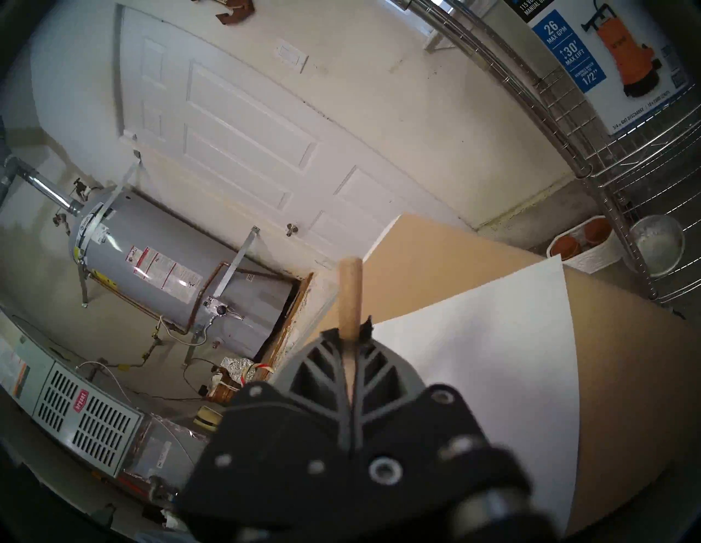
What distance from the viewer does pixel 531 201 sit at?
92.8 cm

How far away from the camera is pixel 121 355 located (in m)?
1.64

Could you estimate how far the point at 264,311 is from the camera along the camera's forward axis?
163.3cm

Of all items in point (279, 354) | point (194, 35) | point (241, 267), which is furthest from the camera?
point (241, 267)

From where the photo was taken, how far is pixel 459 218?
3.712 ft

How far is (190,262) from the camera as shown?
5.200ft

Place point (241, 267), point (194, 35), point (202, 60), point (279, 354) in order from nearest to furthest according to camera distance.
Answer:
point (194, 35), point (202, 60), point (279, 354), point (241, 267)

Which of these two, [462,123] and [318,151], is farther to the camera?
[318,151]

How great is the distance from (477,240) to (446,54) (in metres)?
0.74

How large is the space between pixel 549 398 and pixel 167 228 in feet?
6.52

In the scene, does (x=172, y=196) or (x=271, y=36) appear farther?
(x=172, y=196)

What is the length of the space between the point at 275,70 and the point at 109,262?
4.874ft

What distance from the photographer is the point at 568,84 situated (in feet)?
1.75

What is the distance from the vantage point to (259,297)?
5.458ft

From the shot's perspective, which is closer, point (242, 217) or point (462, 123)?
point (462, 123)

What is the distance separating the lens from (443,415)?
66 mm

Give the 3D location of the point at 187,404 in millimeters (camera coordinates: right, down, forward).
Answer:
(-1153, 1008, 1747)

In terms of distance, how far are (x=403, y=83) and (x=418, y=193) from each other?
1.465ft

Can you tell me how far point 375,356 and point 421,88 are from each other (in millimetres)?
908

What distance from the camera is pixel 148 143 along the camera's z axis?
1.38 m

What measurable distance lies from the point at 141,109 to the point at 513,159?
1.75m

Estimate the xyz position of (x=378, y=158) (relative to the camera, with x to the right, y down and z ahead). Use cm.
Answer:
(12.4, -42.9, 104.9)

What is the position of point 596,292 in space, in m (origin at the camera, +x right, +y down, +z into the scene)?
(0.122, 0.014, 0.111)
